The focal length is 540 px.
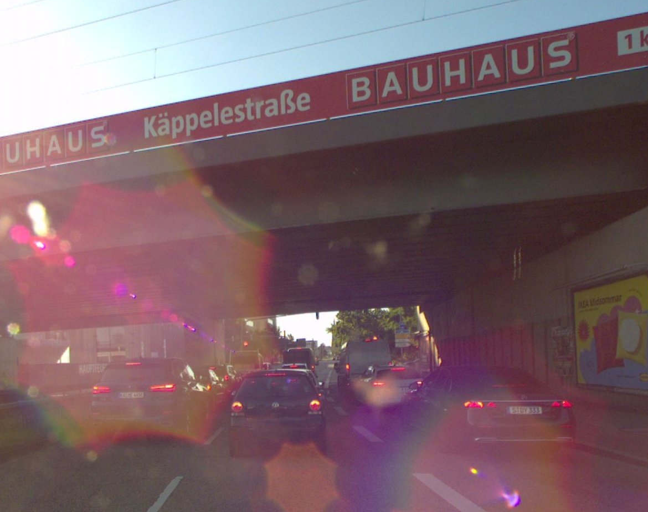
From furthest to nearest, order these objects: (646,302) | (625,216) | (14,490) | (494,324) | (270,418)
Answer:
(494,324) > (625,216) > (646,302) > (270,418) > (14,490)

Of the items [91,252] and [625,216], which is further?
[91,252]

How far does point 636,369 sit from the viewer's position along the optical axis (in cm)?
1297

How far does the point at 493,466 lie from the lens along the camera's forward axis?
7.73 meters

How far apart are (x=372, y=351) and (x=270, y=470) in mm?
16636

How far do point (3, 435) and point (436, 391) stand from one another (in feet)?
27.6

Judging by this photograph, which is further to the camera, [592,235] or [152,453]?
[592,235]

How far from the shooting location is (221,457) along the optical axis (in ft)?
26.9

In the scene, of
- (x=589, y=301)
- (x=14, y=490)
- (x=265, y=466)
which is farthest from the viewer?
(x=589, y=301)

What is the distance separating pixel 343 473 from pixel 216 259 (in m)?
12.0

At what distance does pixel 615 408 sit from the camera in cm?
1351

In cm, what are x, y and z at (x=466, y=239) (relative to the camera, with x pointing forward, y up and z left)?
(1779, 40, -426)

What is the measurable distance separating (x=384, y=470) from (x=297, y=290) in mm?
19949

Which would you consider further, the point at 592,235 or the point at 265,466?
the point at 592,235

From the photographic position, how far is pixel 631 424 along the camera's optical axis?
35.4 feet

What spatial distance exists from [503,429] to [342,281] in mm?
16977

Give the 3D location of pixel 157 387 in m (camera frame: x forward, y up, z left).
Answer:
(9.95, -2.49, 3.28)

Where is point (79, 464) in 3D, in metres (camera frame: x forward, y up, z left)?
(7.59, -3.17, 3.85)

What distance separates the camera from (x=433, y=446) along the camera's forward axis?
964cm

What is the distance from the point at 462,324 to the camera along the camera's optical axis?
1115 inches

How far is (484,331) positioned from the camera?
24.7 m

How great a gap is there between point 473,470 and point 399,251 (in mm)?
11991

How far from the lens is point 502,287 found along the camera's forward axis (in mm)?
22581
